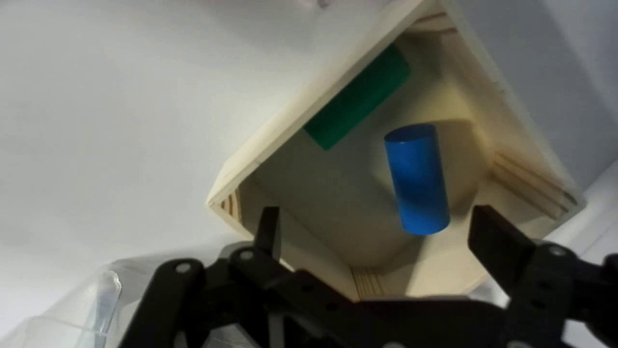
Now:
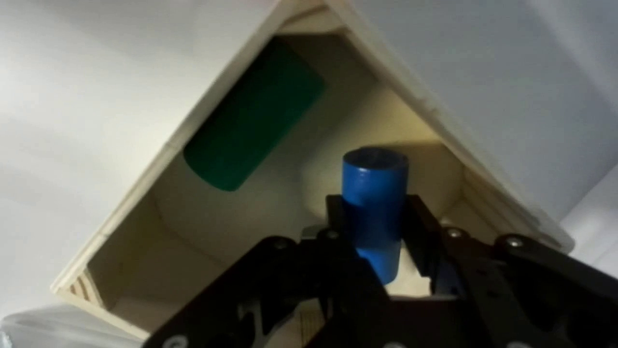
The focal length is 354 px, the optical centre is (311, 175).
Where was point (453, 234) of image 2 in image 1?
on the gripper
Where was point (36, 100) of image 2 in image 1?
[180, 77]
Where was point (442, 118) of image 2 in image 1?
[508, 100]
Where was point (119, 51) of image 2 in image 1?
[250, 44]
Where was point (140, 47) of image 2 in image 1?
[267, 41]
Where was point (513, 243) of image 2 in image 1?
on the gripper
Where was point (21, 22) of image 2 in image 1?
[183, 17]
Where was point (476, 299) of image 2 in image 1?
on the gripper
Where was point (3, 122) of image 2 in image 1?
[151, 92]
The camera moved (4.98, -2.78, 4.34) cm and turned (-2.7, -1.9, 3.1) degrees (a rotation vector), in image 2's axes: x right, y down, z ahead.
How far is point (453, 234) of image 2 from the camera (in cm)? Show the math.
Same point in image 1: it moves with the camera, so can't triangulate
Depth by eye ≈ 12.7 cm
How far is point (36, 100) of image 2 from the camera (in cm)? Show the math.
Same point in image 1: (180, 77)
Lens distortion: small
Corrected for the turn = (180, 77) rotated by (2.7, 1.9, -3.1) degrees = (186, 67)
Disparity in x = 186 - 36 = 150 px
Pixels from centre = 186 - 311 = -125 px
Depth = (focal length · move right - pixels from centre · move ahead) / disparity = (354 · 4.98 - (-125) · 4.34) / 150 = (1762.92 - (-542.5)) / 150 = 2305.42 / 150 = 15.4 cm
